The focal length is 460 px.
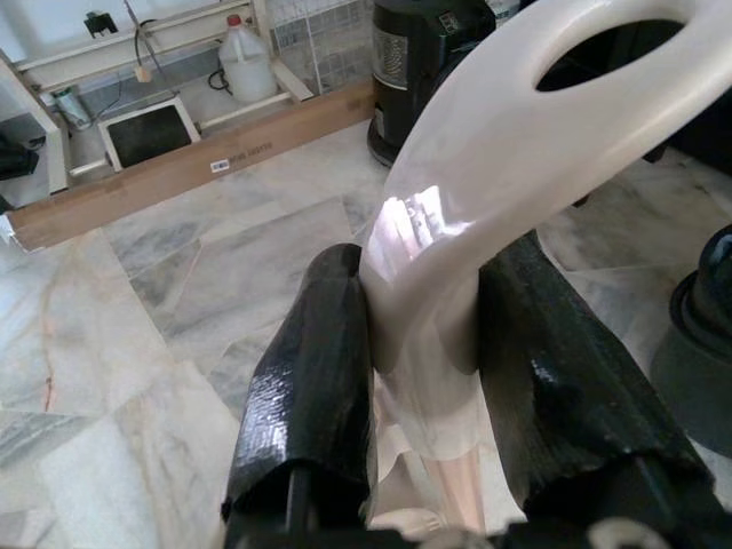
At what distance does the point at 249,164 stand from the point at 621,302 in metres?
0.983

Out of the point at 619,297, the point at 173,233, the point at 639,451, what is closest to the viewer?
the point at 639,451

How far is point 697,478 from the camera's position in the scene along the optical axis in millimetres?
79

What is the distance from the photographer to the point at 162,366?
0.925 m

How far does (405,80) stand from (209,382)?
74.3cm

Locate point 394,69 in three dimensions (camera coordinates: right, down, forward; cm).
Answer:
(5.8, -43.6, 100.7)

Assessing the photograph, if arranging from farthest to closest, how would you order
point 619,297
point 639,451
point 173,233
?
point 173,233 > point 619,297 > point 639,451

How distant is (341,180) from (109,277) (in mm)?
614

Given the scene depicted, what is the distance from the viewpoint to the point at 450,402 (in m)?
0.087

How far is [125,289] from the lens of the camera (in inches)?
41.97

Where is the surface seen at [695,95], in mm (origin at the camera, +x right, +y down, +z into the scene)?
(65, -35, 92)

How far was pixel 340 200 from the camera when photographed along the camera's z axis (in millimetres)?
1169

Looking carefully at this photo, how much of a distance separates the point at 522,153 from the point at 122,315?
43.14 inches

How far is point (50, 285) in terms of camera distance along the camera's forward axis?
1.103m

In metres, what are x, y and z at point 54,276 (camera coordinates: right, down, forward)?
(-0.761, 0.016, 1.122)

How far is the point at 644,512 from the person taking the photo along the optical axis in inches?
2.87

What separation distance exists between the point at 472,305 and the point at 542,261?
2.3 cm

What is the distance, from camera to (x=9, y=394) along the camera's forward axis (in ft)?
3.046

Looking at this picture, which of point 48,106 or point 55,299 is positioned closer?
point 55,299

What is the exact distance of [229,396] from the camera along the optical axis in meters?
0.871

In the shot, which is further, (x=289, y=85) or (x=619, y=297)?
(x=289, y=85)

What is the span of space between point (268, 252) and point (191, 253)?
0.633 feet

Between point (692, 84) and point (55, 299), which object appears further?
point (55, 299)
